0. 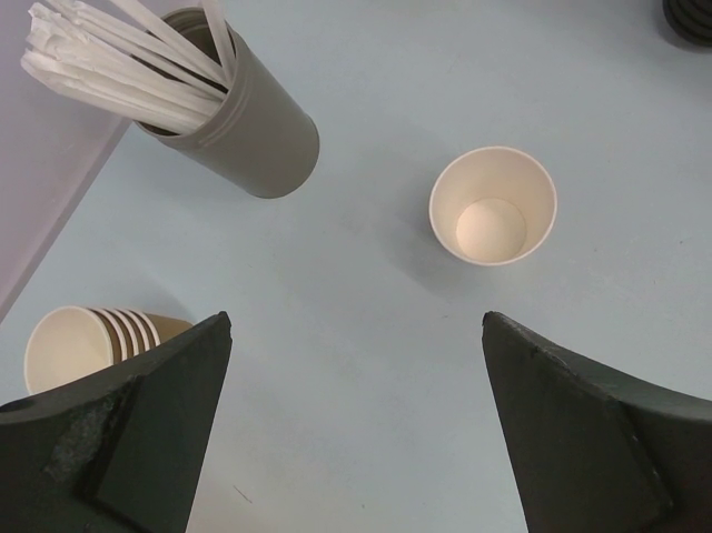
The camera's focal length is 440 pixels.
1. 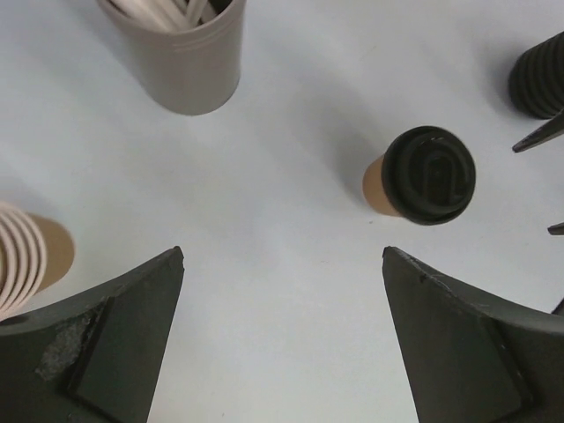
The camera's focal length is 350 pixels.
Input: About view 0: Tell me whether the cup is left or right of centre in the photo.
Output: Right.
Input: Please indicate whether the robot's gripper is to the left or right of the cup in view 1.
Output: Right.
